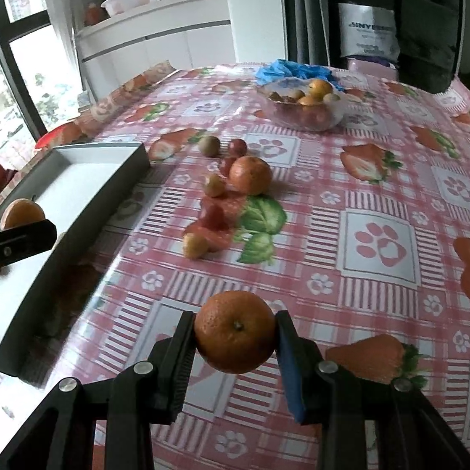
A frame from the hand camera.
Does a 20 millimetres opening suffice to grasp the round tan fruit at (234, 326) across its width?
(1) Yes
(2) No
Answer: 2
What depth does the camera see the round tan fruit at (234, 326) at?
(1) 195 millimetres
(2) 97 millimetres
Answer: 2
